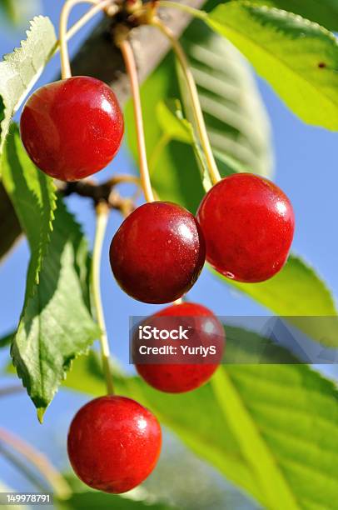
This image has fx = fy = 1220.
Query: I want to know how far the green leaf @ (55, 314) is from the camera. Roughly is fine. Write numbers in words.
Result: Two hundred fifty millimetres.
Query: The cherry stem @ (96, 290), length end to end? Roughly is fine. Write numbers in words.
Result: Forty-four millimetres.
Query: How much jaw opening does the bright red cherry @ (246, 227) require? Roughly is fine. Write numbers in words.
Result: Twenty millimetres.
